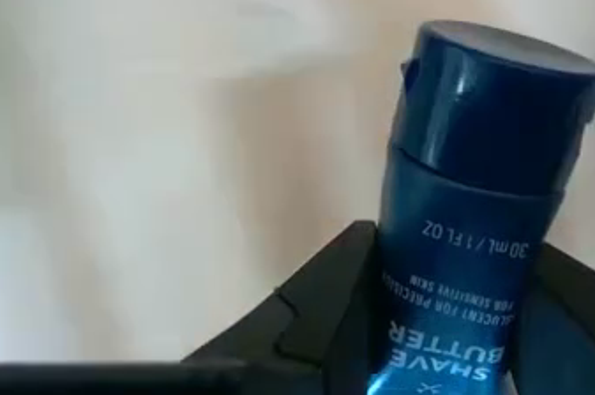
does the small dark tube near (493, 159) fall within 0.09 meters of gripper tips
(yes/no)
yes
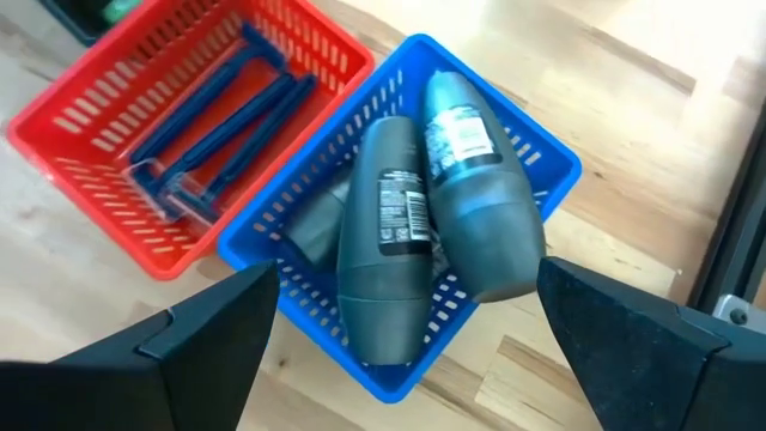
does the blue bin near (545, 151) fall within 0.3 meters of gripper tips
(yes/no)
yes
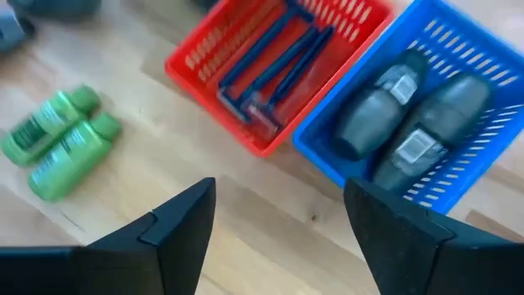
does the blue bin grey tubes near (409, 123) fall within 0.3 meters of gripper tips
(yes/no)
yes
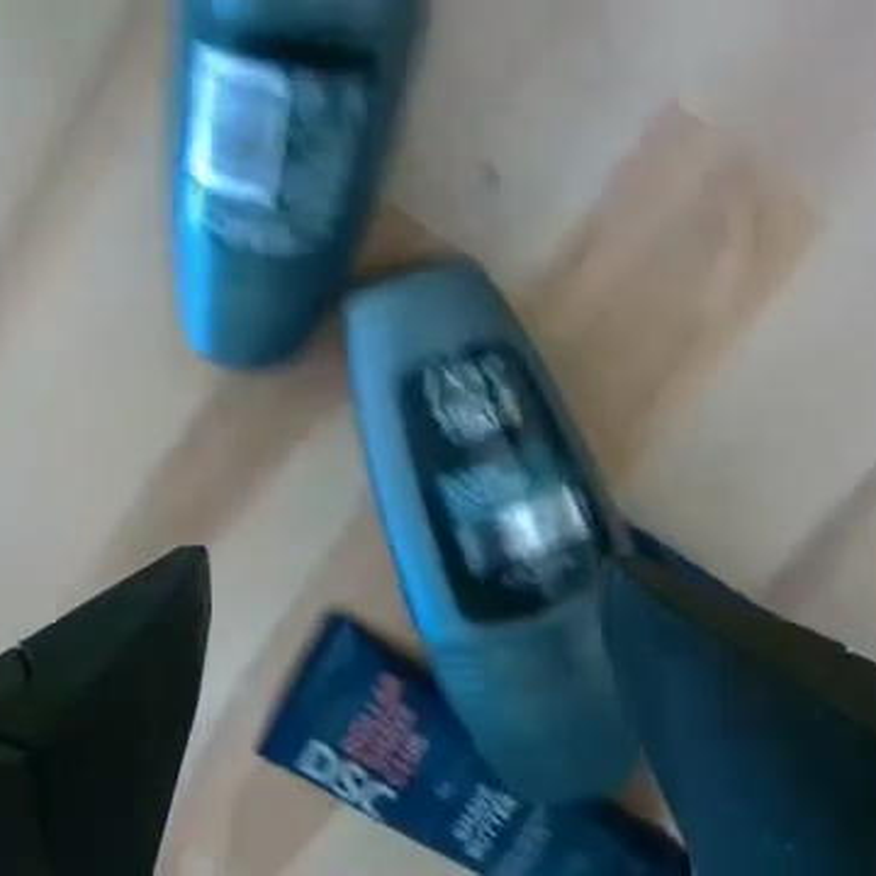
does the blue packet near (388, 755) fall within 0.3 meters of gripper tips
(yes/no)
yes
